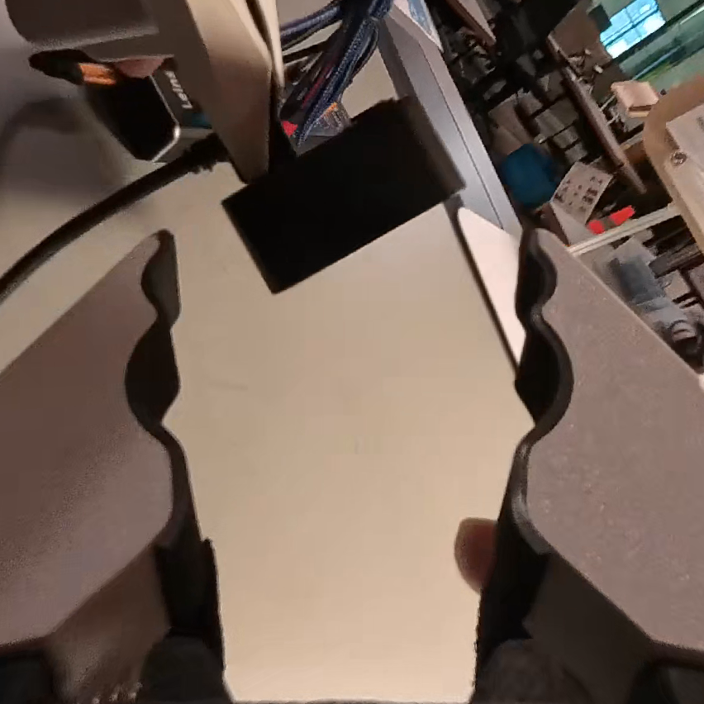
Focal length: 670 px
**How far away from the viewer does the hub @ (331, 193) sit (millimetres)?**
145

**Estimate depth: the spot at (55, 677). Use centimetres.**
6.5

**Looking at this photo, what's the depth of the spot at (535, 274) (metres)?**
0.122

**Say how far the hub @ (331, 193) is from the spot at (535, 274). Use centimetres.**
4.9

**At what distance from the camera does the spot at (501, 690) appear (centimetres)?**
6.2

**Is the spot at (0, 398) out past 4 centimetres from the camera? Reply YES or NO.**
YES.

